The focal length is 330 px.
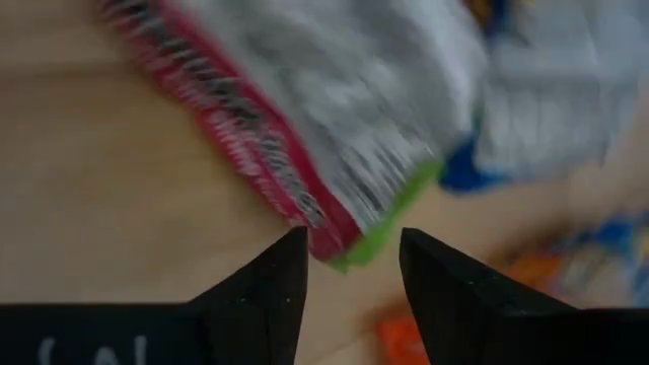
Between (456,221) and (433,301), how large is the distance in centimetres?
11.9

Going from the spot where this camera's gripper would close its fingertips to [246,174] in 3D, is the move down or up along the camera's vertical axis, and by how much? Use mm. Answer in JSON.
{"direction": "up", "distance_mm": 23}

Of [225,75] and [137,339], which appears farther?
[225,75]

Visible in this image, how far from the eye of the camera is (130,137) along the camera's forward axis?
0.115m

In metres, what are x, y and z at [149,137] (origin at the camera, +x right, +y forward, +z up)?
(-0.064, 0.118, 0.017)

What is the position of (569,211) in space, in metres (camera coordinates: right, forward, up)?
(0.177, 0.237, -0.019)

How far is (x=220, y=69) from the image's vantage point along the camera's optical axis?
0.401 ft

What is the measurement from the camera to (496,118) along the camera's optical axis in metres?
0.166

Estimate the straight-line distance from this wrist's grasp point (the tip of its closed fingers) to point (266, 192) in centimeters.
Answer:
4.5

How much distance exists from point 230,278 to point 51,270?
82 millimetres

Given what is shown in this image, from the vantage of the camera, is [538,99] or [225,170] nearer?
[225,170]

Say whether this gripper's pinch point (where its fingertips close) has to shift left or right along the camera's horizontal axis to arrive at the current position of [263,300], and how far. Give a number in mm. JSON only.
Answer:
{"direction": "left", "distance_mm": 22}

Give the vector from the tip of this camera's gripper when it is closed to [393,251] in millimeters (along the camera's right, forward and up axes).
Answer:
(25, 61, -15)

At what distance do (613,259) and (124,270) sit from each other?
10.53 inches

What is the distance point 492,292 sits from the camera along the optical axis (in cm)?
6.3

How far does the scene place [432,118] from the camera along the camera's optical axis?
0.145 meters

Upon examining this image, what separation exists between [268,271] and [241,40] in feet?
0.310

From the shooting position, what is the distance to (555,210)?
0.750ft

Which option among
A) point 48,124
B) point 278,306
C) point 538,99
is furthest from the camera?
point 538,99

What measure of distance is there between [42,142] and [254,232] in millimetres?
77

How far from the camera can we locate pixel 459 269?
0.239 ft

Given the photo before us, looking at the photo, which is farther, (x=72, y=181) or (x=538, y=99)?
(x=538, y=99)

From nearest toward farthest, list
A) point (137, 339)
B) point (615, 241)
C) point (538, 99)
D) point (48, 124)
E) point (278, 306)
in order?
1. point (137, 339)
2. point (278, 306)
3. point (48, 124)
4. point (538, 99)
5. point (615, 241)

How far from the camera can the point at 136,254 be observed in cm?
11.9

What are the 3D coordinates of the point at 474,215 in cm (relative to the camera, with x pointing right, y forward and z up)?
(8.7, 19.4, -1.8)

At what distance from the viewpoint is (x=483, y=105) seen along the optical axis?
6.48 inches

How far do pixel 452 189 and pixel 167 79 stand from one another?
146mm
